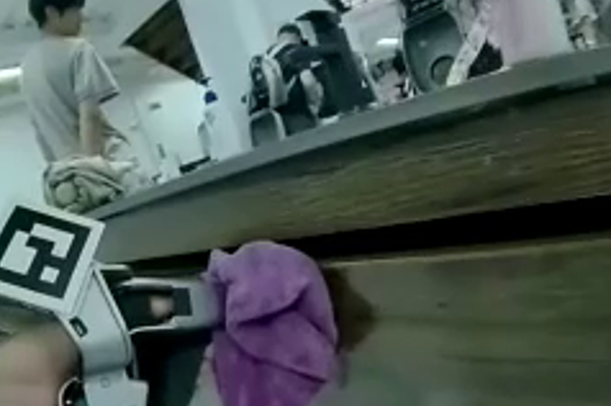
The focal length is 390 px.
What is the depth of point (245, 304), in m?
0.261
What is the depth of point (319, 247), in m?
0.266
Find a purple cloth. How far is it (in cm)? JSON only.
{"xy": [275, 345], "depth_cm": 26.1}
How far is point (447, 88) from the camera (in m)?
0.170
